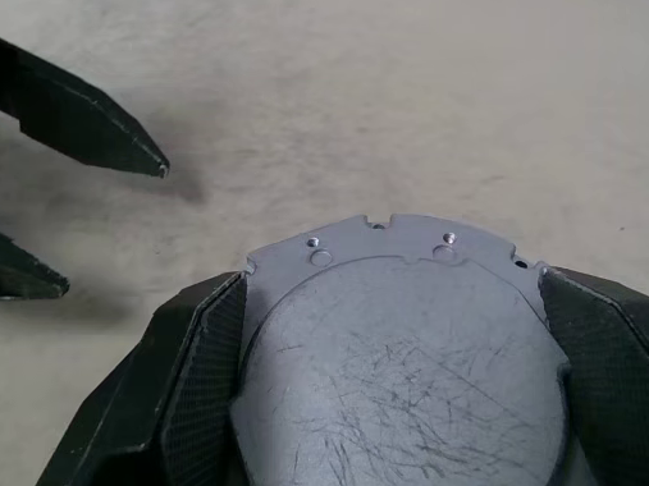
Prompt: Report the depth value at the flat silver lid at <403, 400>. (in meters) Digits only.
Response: 0.084

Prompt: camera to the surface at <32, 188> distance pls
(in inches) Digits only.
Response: 6.5

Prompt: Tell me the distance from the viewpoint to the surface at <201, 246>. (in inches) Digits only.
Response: 5.7

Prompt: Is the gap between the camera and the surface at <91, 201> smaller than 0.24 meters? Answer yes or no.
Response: Yes.

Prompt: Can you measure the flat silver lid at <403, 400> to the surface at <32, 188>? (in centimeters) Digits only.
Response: 14.3

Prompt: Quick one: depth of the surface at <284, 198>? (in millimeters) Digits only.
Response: 158

